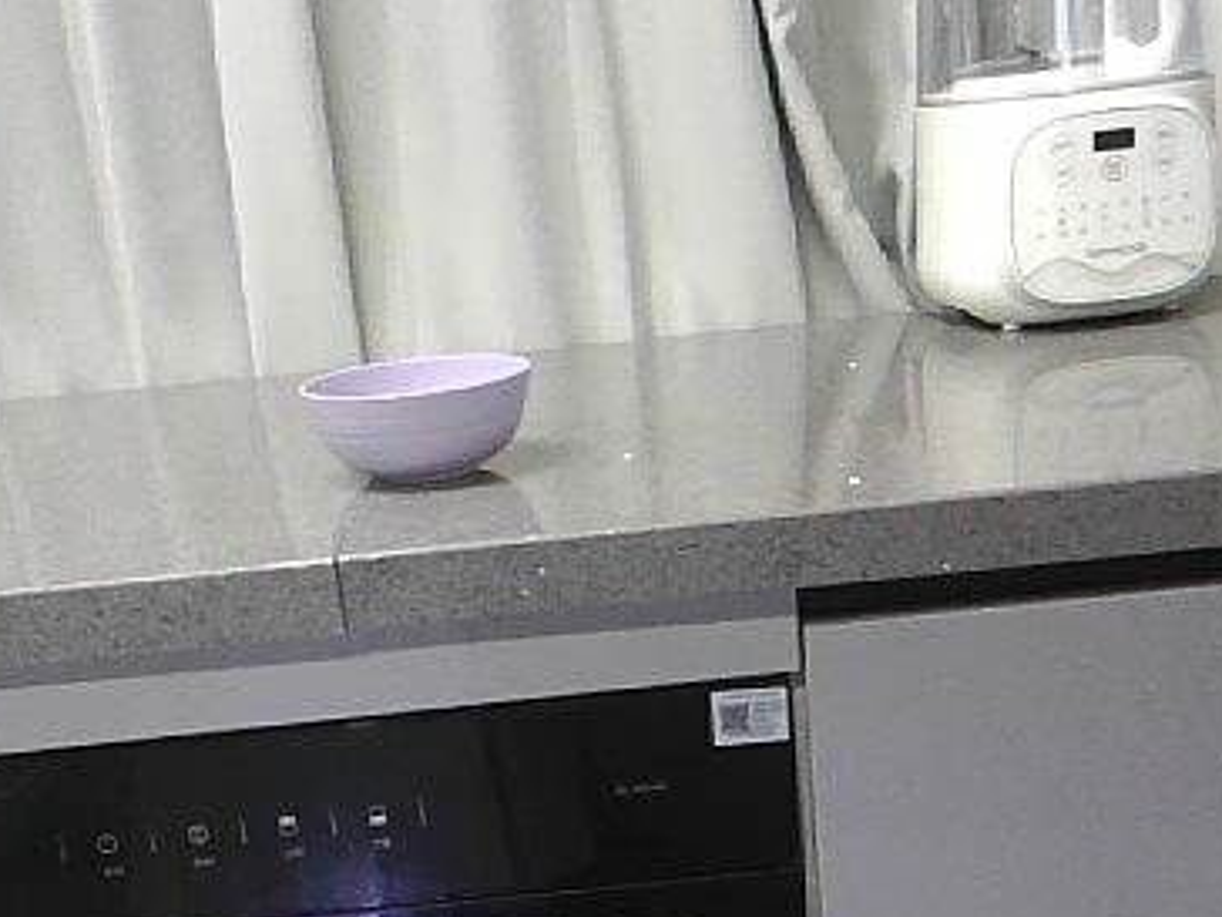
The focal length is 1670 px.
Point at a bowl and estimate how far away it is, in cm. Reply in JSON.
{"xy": [431, 418], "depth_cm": 91.1}
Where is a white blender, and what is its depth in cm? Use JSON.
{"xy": [1062, 82], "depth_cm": 119.9}
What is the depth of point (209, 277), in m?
1.412
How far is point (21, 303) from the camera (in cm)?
141.2
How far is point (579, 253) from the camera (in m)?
1.415
